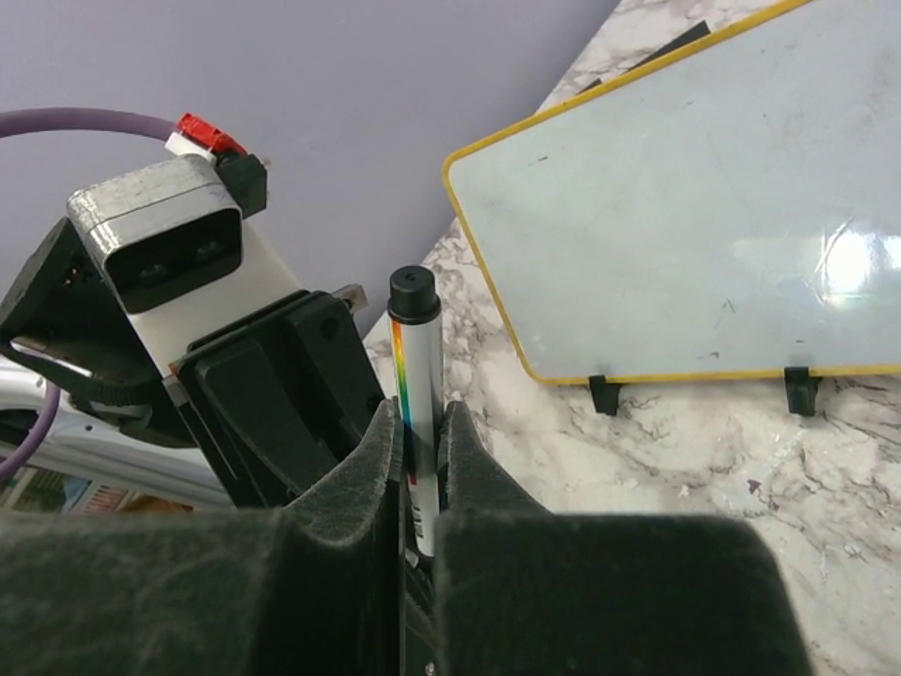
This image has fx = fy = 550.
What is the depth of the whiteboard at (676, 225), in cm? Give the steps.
Real size ≈ 21.4 cm
Edges: (671, 53), (681, 377)
Size in the image = sqrt((681 - 671)^2 + (377 - 53)^2) = 324 px
Distance = focal length * real size / size in the image = 550 * 21.4 / 324 = 36.3 cm
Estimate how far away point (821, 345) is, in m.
0.33
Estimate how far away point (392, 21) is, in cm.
65.1
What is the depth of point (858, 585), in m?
0.30
